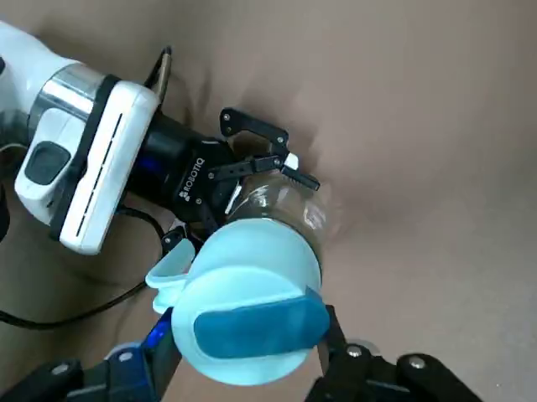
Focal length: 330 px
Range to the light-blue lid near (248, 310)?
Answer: 121 mm.
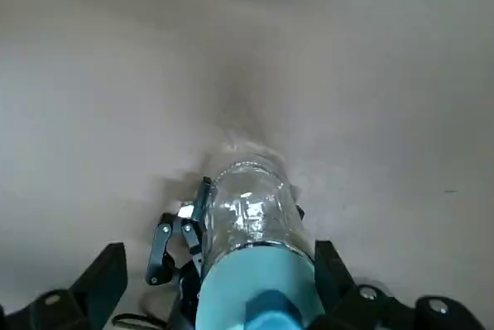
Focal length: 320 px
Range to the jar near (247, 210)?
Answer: 199 mm.
